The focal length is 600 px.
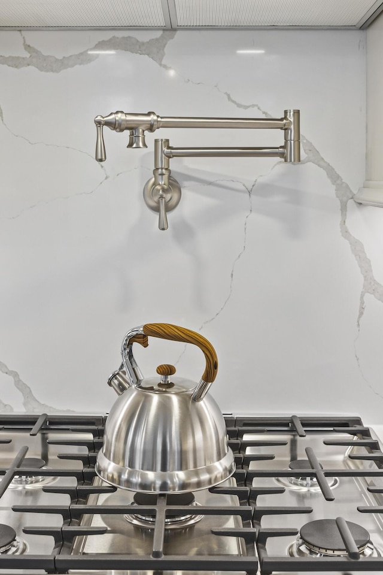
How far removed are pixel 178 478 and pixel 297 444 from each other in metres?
0.39

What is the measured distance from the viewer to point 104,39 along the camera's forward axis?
1.27 m

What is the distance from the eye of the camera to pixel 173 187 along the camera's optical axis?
1.29 meters

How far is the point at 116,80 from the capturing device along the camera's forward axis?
1.27m

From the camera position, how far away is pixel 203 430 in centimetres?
94

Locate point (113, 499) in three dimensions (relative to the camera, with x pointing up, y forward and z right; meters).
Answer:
(-0.36, 1.04, -0.13)

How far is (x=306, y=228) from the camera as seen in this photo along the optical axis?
131 cm

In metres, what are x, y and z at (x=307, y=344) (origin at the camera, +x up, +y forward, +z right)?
(-0.13, 1.33, 0.26)

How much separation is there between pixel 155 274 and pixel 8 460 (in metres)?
0.48

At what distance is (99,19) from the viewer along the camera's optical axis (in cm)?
121

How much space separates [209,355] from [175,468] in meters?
0.18

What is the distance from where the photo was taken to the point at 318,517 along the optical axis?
989 mm

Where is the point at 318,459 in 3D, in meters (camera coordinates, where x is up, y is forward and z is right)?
(-0.34, 1.21, 0.25)

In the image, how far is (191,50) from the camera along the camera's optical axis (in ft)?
4.15

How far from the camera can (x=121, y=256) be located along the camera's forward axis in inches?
52.1

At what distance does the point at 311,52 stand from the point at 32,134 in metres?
0.61

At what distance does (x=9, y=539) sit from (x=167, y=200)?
724 millimetres

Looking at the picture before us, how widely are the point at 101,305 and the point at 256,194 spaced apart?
1.37 feet
